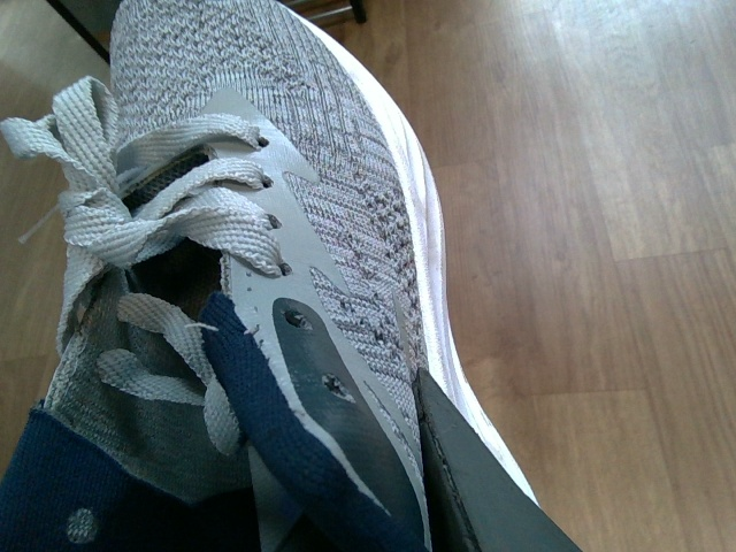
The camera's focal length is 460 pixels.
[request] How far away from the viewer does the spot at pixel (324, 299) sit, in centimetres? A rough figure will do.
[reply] 8 centimetres.
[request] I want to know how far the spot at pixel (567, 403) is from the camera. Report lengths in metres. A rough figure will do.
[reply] 0.51 metres.
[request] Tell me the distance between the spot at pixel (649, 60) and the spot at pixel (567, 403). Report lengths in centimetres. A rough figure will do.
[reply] 50 centimetres.
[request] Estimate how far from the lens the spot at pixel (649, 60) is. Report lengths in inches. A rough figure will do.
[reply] 25 inches.
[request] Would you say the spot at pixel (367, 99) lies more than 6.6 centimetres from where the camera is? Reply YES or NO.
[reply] YES.
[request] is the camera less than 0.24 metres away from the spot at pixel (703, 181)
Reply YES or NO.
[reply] NO.
